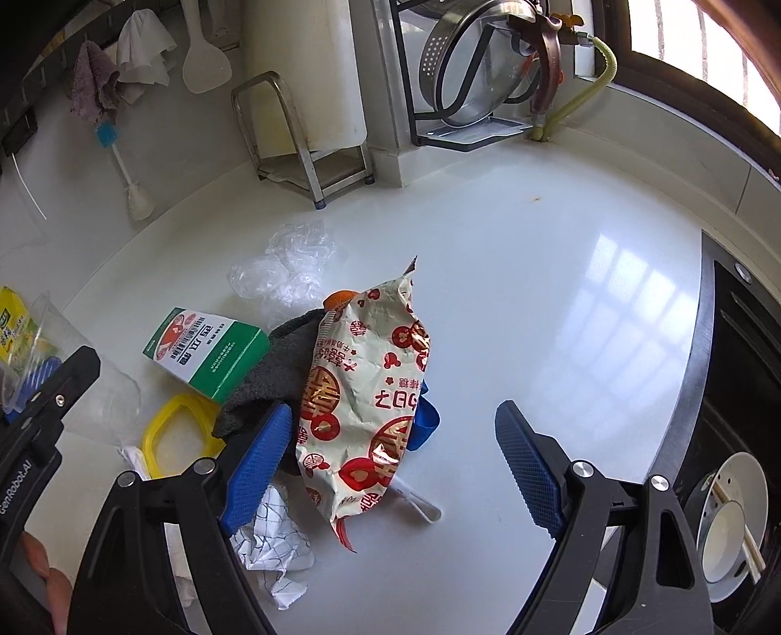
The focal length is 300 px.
Input: How wide is the red-patterned snack bag where the fingers would close on it? In mm, please. Just the number.
Output: 44
